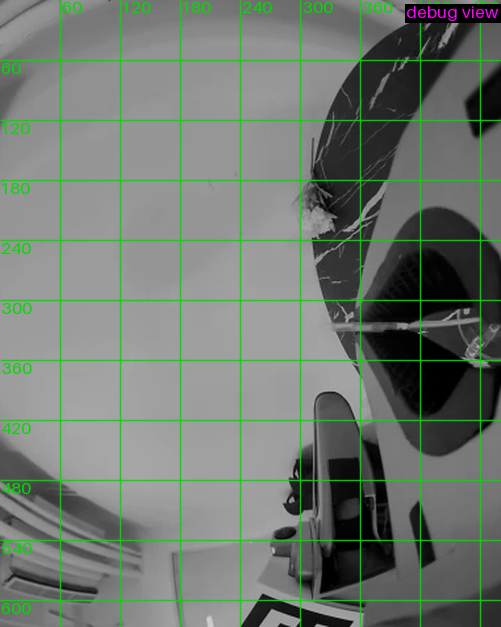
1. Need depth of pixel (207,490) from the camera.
Approx. 1.182 metres.
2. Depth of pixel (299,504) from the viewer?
Approx. 1.458 metres.
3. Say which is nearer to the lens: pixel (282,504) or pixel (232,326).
Pixel (232,326).
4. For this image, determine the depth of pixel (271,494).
Approx. 1.416 metres.
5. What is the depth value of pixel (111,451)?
Approx. 0.851 metres.
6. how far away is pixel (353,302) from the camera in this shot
Approx. 0.534 metres.
